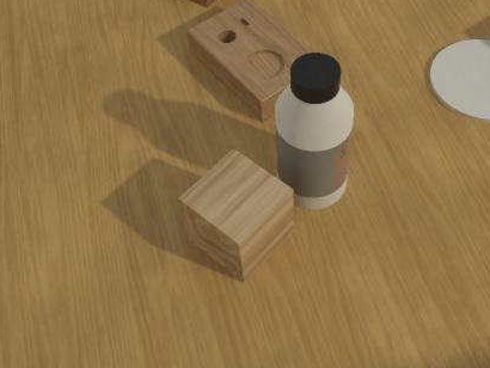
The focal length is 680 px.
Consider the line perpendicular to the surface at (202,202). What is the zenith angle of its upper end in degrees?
around 0°
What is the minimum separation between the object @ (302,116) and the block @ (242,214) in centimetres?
around 1.6 cm
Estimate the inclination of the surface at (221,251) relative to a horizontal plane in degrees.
around 90°
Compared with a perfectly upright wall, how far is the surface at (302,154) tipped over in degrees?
around 0°
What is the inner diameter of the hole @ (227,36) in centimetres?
around 1.5 cm
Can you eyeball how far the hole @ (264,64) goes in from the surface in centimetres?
around 0.3 cm
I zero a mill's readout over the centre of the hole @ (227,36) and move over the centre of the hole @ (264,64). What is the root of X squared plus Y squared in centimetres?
around 4.4 cm
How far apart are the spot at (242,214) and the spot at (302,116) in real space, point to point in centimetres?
around 7.1 cm
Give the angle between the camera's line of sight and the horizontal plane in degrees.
around 55°
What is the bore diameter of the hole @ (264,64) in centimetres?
around 3.2 cm
